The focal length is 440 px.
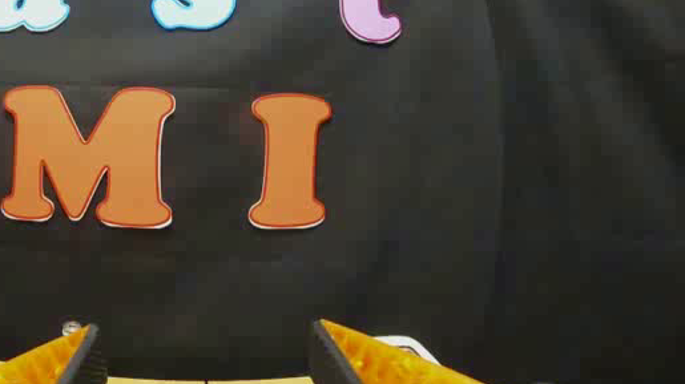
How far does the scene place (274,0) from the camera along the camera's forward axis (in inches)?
32.39

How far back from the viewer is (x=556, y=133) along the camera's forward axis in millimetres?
934

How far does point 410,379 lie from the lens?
0.115 metres

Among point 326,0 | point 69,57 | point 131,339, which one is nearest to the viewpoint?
point 69,57

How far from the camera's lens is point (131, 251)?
754 millimetres

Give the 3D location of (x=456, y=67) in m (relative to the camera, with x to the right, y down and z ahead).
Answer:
(0.302, -0.331, 0.992)

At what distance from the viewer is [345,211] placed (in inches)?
35.90

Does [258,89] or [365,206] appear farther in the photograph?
[365,206]

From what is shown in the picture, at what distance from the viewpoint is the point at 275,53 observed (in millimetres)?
826

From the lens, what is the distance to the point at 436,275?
100.4cm

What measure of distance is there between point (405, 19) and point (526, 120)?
41.3 cm

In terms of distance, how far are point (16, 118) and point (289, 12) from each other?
0.632 metres

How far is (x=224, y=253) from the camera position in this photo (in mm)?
821

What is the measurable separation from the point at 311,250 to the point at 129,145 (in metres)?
0.446

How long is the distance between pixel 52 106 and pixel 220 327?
0.625 m

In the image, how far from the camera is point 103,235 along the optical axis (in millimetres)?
731

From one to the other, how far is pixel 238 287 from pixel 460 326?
600 millimetres

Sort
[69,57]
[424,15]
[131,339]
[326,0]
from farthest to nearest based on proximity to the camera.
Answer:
1. [424,15]
2. [326,0]
3. [131,339]
4. [69,57]

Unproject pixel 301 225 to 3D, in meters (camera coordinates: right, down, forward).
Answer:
(-0.083, 0.077, 0.872)

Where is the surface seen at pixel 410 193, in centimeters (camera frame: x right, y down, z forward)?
(15.7, 0.6, 96.5)

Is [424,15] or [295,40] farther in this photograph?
[424,15]

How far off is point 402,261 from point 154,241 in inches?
21.63

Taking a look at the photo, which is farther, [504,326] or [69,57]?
[504,326]
